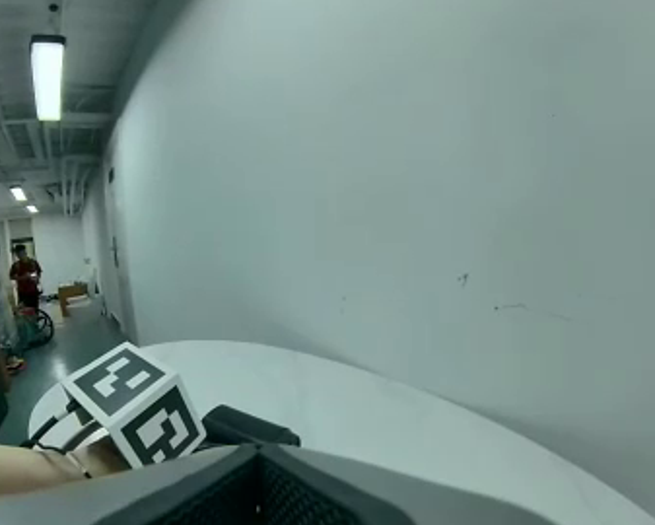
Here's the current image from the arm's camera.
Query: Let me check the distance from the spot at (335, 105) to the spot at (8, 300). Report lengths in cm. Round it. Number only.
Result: 360
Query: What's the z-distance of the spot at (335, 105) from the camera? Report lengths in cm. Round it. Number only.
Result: 64
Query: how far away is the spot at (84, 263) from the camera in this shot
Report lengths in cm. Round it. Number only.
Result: 408
